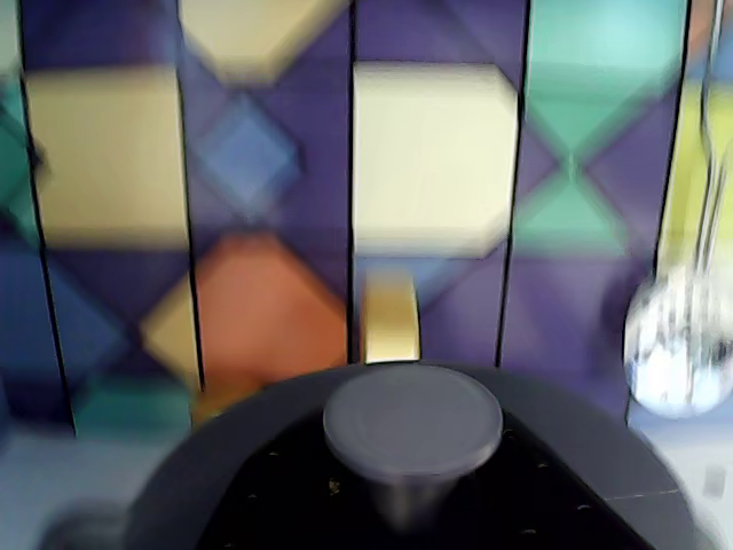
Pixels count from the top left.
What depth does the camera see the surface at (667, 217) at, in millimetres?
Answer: 258 millimetres
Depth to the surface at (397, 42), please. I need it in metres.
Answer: 0.237 metres
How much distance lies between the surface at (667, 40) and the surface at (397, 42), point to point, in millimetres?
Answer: 88 millimetres
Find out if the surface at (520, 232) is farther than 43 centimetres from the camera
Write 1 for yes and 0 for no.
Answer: 0
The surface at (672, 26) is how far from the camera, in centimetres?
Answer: 23.6 centimetres
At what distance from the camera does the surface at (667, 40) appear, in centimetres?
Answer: 23.8 centimetres
